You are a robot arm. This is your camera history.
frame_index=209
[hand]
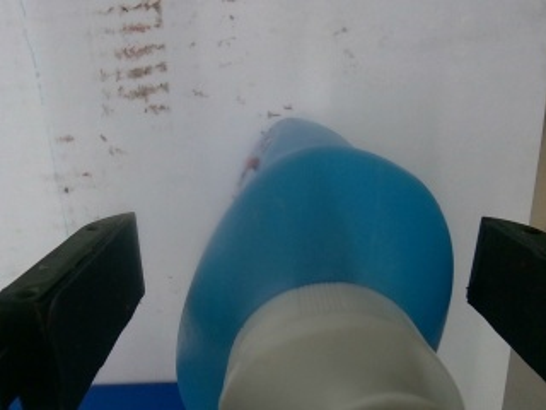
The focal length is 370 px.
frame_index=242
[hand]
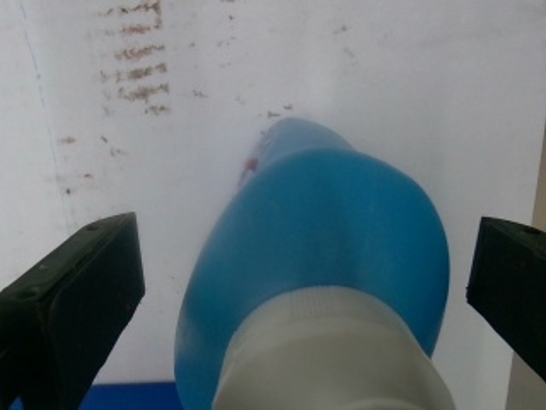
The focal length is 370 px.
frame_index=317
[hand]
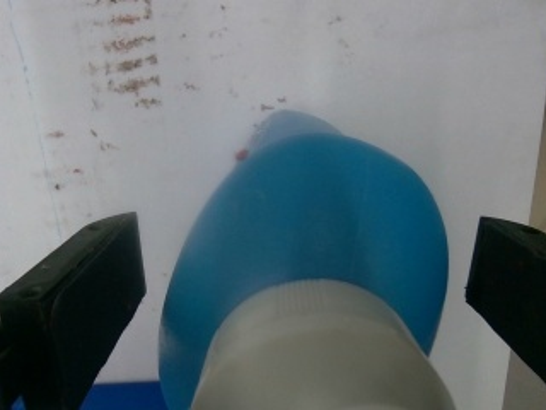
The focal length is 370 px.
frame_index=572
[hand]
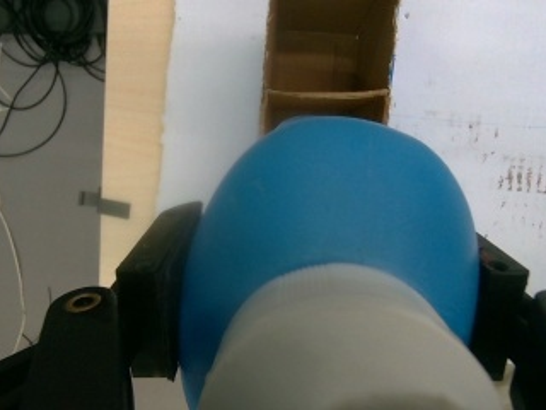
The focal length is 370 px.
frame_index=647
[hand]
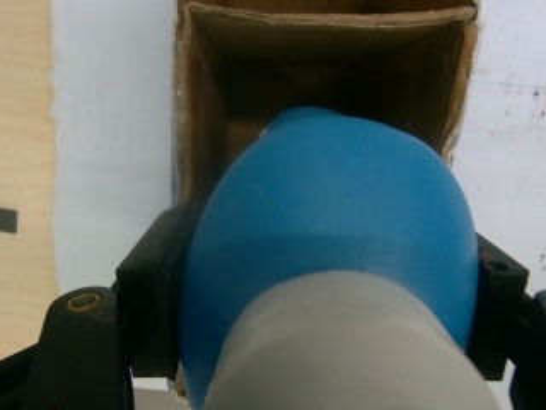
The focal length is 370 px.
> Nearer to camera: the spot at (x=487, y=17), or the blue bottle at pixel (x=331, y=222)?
the blue bottle at pixel (x=331, y=222)
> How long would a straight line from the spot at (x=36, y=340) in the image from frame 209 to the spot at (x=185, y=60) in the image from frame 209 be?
19.6 cm
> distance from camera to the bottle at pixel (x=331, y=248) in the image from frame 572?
6.9 cm
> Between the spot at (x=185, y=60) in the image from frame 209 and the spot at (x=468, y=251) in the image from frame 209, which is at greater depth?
the spot at (x=468, y=251) in the image from frame 209
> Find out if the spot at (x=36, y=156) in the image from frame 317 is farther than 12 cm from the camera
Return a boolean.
true
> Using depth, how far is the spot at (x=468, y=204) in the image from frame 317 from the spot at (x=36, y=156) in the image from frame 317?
27.6 cm
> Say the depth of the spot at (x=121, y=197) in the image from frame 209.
23.3 cm
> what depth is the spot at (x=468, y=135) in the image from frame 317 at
23.8 cm
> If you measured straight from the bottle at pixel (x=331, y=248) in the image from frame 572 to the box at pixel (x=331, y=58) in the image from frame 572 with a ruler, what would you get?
41.7 cm
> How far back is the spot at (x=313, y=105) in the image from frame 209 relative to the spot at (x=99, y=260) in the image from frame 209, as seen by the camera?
15.6 cm
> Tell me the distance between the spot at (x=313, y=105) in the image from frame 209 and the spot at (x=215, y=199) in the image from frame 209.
8.6 cm
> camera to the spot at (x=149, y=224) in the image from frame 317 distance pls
23.4 cm
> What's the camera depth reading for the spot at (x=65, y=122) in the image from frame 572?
118.7 cm
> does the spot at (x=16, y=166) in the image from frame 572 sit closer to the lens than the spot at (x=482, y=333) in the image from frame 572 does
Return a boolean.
false
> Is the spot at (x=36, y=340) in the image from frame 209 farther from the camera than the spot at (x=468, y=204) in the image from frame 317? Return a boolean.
false
